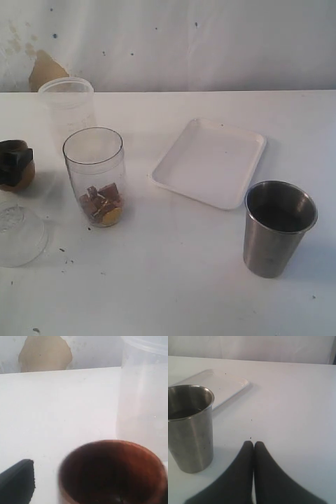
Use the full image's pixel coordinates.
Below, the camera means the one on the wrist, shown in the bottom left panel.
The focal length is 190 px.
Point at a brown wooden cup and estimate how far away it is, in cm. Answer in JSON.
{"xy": [111, 480], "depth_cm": 16.3}
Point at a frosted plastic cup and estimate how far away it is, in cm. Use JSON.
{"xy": [162, 400], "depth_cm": 19.4}
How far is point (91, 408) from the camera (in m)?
0.331
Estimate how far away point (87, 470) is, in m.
0.151
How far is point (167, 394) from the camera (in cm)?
19.0
